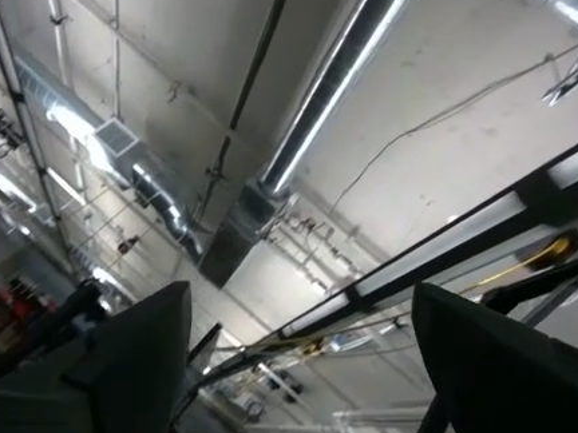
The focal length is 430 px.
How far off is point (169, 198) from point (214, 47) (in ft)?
4.61

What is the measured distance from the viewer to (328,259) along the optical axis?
311.4 cm

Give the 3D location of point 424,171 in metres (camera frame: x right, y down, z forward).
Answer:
(0.692, -0.230, 2.268)

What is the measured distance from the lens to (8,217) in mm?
4793

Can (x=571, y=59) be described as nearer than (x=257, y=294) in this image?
Yes

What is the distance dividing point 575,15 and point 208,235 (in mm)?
2974

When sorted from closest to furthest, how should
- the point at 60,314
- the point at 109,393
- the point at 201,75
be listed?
the point at 109,393 < the point at 60,314 < the point at 201,75

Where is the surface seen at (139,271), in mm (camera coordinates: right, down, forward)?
(-1778, 659, 5039)

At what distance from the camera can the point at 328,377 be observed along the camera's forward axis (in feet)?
13.62

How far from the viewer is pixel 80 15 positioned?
112.12 inches

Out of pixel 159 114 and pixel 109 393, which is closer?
pixel 109 393

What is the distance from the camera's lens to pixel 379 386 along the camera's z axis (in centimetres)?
376.4

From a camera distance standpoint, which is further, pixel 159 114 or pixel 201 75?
pixel 159 114

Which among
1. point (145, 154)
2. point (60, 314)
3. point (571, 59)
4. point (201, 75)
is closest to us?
point (60, 314)

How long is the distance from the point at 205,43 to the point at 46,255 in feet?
12.41

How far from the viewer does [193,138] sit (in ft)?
10.16

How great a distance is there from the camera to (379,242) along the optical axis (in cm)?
276.1

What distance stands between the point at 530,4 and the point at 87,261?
5.30m

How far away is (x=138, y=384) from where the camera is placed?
70mm

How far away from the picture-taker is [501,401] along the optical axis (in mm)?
75

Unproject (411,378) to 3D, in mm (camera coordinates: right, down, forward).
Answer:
(957, 1280, 3435)

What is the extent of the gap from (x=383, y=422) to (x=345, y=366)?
69.7cm

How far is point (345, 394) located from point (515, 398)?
451.7 centimetres
